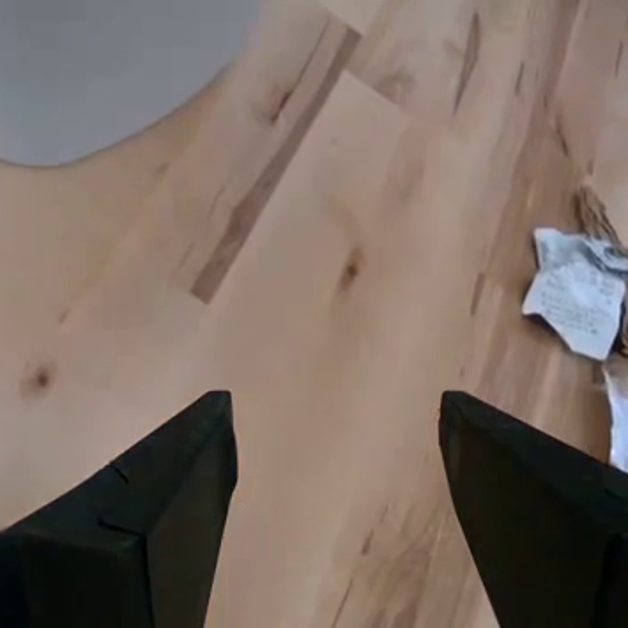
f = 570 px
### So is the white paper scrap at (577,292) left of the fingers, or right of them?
right

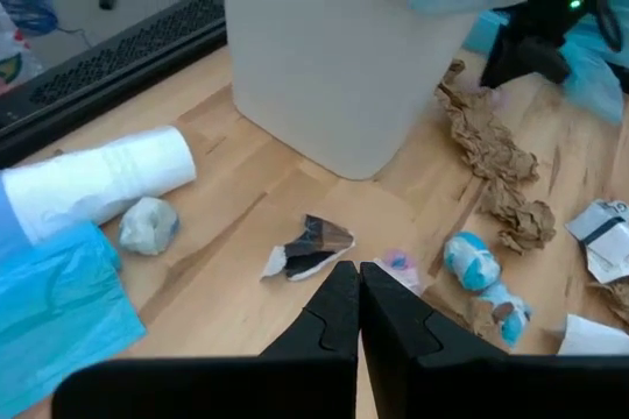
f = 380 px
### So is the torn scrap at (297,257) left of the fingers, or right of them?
left

